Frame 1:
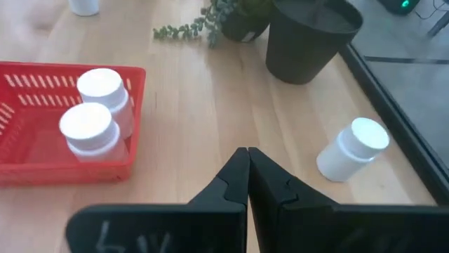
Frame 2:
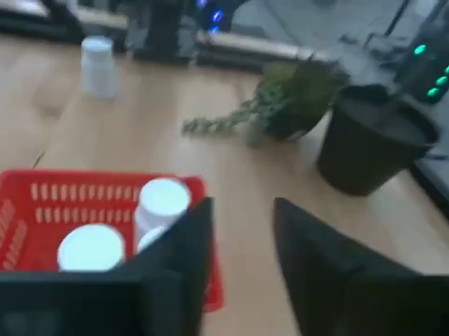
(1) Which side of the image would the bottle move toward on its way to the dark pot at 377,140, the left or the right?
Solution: Right
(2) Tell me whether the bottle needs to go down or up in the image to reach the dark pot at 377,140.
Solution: Down
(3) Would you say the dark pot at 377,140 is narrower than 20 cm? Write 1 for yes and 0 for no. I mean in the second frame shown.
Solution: 1
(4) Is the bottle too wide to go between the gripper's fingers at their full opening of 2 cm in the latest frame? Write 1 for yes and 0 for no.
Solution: 1
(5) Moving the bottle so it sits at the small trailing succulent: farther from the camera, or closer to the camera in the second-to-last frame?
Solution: Farther
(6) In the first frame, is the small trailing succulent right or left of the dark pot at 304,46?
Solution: Left
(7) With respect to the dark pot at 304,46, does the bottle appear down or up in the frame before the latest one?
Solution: Down
